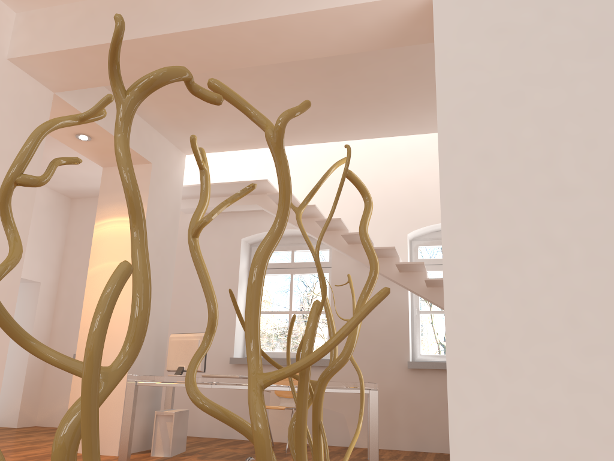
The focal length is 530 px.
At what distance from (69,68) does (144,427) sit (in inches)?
141

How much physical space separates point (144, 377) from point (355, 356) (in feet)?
9.07

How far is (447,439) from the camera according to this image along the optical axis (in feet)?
19.9

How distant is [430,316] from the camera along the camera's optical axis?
336 inches

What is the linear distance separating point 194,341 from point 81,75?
2587mm

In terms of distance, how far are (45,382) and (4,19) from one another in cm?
549

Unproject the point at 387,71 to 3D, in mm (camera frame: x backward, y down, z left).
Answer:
(-4678, -1401, -704)

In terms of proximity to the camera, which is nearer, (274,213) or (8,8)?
(8,8)

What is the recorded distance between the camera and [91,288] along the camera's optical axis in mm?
5626

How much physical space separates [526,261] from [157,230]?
5.89m

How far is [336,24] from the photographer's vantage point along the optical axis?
3.47m

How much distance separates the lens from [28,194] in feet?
13.5

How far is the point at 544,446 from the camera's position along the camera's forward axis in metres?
0.25

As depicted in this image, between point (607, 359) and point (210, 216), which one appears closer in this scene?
point (607, 359)

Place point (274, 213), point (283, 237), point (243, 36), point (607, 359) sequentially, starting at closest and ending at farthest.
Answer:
point (607, 359), point (243, 36), point (274, 213), point (283, 237)

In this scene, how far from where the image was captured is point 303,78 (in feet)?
15.9

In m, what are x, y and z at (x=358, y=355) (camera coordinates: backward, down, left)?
(-6.59, 1.54, -0.64)

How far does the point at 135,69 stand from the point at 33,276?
479 centimetres

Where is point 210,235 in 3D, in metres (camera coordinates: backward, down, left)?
(-7.60, 0.06, 1.38)

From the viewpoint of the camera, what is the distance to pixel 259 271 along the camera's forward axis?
57 centimetres

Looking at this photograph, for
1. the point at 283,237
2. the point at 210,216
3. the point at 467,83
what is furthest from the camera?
the point at 283,237

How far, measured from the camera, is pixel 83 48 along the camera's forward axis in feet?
12.5

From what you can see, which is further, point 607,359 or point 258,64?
point 258,64
